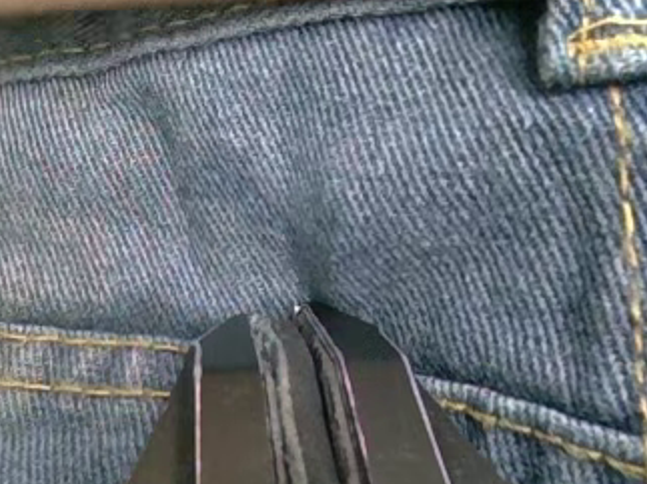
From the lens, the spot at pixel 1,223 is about 10.1 centimeters away.
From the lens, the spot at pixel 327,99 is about 9.3 centimeters away.
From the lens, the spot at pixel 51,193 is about 10.0 centimeters away.
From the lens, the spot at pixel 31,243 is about 10.0 centimeters away.
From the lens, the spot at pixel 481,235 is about 8.7 centimeters away.
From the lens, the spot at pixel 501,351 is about 8.7 centimeters away.
